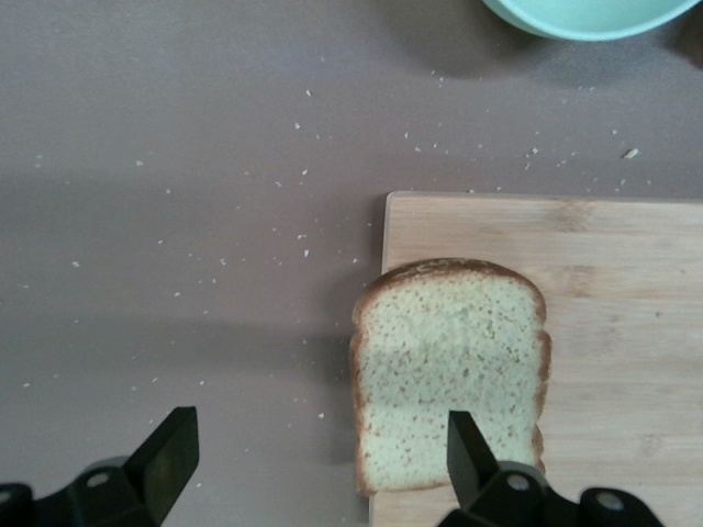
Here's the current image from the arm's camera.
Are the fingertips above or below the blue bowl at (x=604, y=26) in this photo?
below
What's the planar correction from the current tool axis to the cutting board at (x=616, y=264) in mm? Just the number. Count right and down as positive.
[+156, -52]
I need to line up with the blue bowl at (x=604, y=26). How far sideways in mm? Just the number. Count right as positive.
+110
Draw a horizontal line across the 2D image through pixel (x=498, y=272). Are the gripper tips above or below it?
below
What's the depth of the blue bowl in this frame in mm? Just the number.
166
